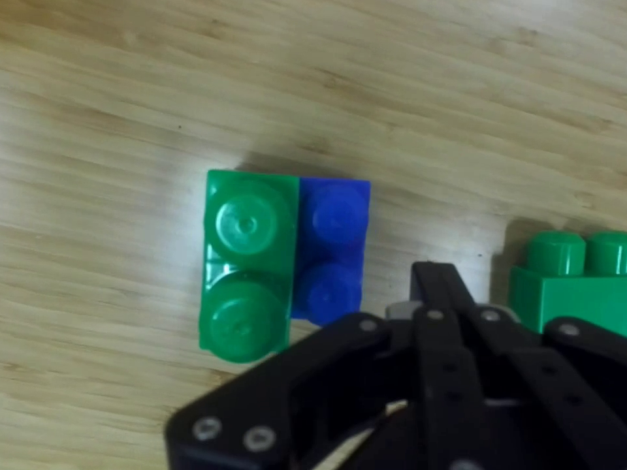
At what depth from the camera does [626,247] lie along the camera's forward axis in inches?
9.10

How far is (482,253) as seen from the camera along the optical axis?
25.1 centimetres

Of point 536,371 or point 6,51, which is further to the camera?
point 6,51

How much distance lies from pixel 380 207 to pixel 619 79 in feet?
0.469

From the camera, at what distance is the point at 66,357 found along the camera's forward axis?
0.249 m

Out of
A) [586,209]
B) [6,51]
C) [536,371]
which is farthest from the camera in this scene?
[586,209]

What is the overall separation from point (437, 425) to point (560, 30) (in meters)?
0.233

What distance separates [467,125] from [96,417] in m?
0.240

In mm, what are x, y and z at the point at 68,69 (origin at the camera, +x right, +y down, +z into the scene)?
(-111, -76, 230)

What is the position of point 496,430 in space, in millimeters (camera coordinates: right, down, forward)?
(32, 35, 82)

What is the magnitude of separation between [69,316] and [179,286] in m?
0.054

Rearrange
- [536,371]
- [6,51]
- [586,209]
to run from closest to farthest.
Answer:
[536,371]
[6,51]
[586,209]

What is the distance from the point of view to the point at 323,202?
18.3cm

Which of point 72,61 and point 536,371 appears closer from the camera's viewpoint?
point 536,371

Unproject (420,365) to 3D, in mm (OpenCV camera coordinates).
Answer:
(22, 27, 97)

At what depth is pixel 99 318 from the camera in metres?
0.247

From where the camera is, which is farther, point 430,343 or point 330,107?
point 330,107

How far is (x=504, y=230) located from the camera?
0.819 feet

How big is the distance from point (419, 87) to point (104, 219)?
0.548 feet

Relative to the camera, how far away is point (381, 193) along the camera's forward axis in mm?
244

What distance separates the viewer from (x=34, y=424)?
252 millimetres

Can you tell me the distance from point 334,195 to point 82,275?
139 millimetres

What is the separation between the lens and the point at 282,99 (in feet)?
0.771
